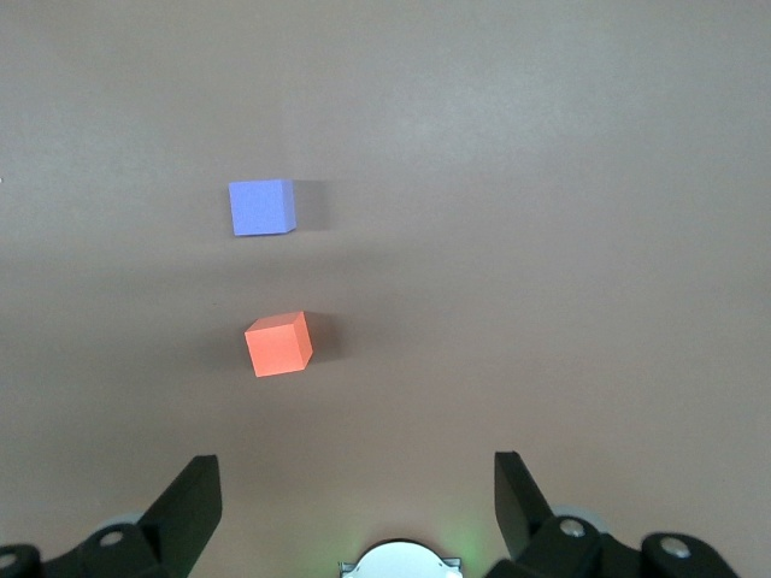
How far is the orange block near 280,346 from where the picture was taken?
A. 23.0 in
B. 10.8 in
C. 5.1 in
A. 23.0 in
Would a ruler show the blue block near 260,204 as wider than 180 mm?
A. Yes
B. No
B. No
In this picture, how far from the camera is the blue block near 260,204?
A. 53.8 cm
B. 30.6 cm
A. 53.8 cm
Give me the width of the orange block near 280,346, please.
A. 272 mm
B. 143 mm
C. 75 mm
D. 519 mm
C. 75 mm
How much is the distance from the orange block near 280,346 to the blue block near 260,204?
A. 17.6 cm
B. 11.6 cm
A. 17.6 cm
